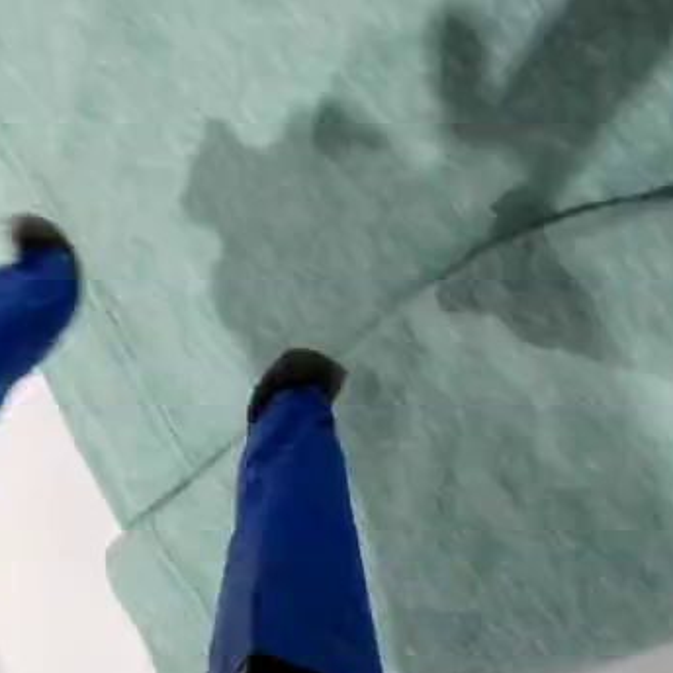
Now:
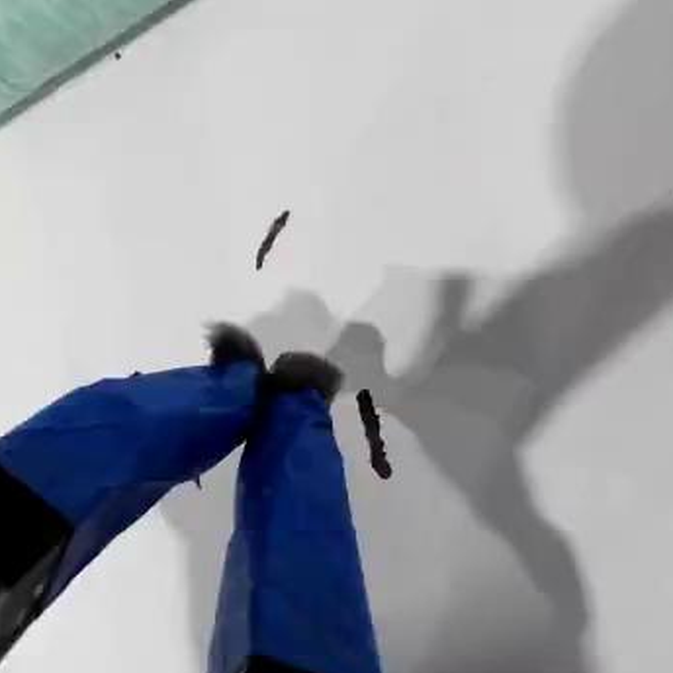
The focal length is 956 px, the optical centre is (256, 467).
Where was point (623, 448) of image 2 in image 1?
out of view
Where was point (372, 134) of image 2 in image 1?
out of view
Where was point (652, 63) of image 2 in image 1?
out of view
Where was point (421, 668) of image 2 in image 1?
out of view
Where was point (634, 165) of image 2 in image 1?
out of view
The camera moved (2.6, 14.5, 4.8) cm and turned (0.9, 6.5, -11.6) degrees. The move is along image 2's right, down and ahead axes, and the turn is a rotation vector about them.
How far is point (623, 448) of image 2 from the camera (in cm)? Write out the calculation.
Same point in image 1: out of view, so can't triangulate
Depth: about 14.8 cm
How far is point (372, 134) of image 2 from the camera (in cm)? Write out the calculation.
Same point in image 1: out of view, so can't triangulate
Depth: about 15.5 cm
